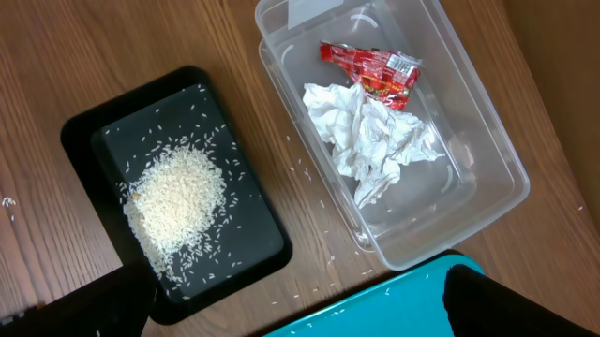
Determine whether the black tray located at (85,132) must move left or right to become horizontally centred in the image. Right
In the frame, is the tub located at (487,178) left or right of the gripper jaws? Right
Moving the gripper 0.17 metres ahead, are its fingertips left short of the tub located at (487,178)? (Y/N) Y
